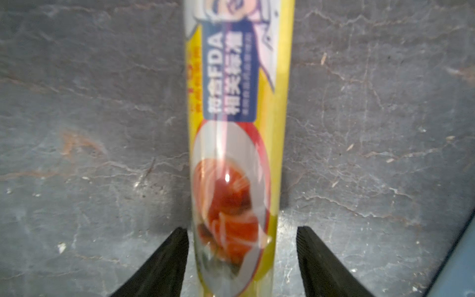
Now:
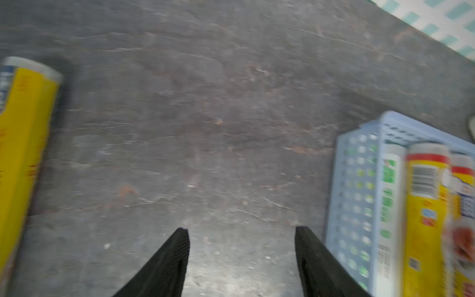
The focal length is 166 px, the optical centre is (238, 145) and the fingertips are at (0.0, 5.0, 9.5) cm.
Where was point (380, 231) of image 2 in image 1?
out of view
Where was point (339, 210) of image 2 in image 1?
out of view
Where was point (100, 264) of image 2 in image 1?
[54, 275]
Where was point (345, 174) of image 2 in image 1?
out of view
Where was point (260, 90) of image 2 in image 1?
out of view
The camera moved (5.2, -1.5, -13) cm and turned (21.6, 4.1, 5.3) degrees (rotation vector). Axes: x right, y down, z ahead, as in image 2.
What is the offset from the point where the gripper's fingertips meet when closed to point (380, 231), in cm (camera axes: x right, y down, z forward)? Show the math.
Same point in image 1: out of view, so can't triangulate
Depth ≈ 22.7 cm
Right of the camera ≈ 19.5 cm
Down from the camera ≈ 11.1 cm
Offset = (right, down, depth) − fingertips = (19.5, 11.1, 22.7) − (0.0, 5.0, 9.5) = (19.5, 6.1, 13.2) cm
Between the fingers? no
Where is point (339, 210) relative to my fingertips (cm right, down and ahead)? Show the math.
Same point in image 1: out of view, so can't triangulate
Depth ≈ 23.1 cm
Right of the camera ≈ 14.0 cm
Down from the camera ≈ 8.6 cm
Offset = (right, down, depth) − fingertips = (14.0, 8.6, 23.1) − (0.0, 5.0, 9.5) = (14.0, 3.6, 13.6) cm
Between the fingers? no
